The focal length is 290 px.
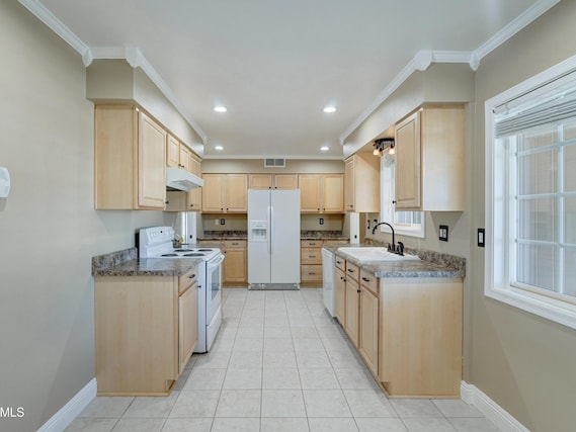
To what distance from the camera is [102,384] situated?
206cm

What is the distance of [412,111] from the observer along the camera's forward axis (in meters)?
2.30

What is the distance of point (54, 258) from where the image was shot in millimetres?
1677

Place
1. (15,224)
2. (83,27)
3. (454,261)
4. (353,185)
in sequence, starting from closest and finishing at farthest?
(15,224) → (83,27) → (454,261) → (353,185)

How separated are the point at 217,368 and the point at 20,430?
133cm

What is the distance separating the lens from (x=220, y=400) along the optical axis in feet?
6.80

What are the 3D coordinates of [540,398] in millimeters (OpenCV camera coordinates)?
(1359, 986, 1621)

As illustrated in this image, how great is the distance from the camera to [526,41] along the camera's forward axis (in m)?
1.71

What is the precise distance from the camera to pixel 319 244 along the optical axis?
18.0 feet

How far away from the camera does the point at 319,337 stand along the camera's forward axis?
3211mm

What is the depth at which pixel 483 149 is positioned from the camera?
2040 millimetres

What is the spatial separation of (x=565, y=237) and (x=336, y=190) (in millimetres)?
4173

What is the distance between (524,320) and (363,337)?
114 centimetres

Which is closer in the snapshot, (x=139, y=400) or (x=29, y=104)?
(x=29, y=104)

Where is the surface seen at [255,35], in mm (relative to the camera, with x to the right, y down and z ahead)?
(-213, -1161, 1841)

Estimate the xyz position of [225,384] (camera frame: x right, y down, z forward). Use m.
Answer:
(-0.50, 1.34, 2.26)

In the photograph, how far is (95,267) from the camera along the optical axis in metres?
2.04

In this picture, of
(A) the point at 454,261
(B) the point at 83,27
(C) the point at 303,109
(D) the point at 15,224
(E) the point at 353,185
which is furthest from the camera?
(E) the point at 353,185

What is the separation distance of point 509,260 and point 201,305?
2.47m

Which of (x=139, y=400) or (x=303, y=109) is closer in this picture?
(x=139, y=400)

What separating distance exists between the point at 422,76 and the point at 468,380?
7.33 ft

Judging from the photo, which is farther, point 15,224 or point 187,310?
point 187,310

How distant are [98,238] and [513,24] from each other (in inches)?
121
